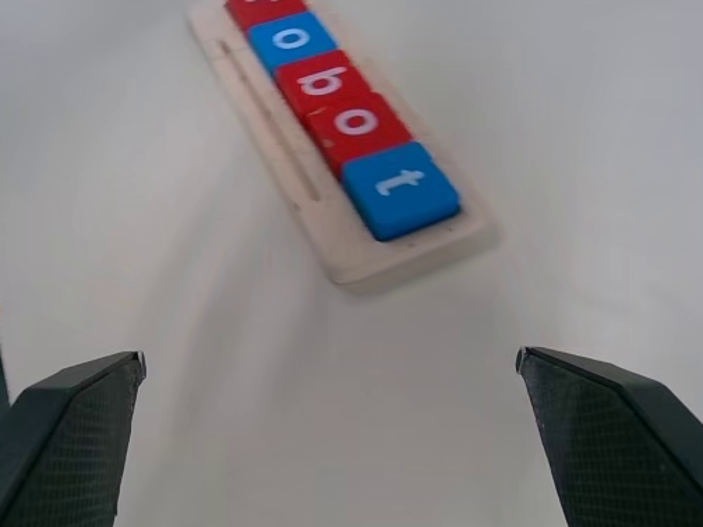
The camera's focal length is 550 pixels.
Q1. Am I right that the blue block at x=401, y=194 is wider than 2 cm?
a) No b) Yes
A1. b

Q2. How much distance separates the camera from the blue block at x=401, y=194?
a) 19.1 cm b) 40.0 cm
A2. a

